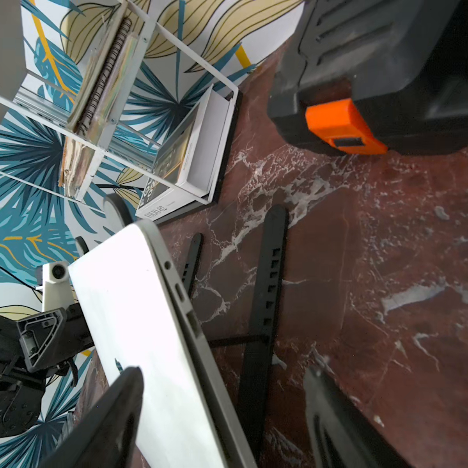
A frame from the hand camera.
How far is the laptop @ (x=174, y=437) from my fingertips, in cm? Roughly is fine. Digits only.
9

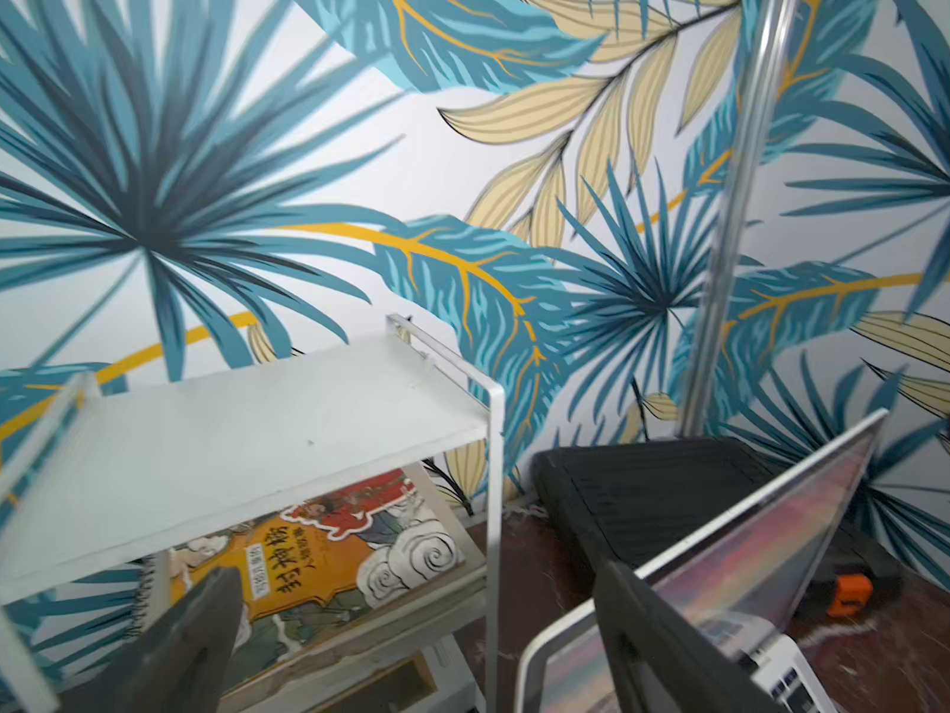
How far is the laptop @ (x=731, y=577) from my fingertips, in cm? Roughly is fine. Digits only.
22

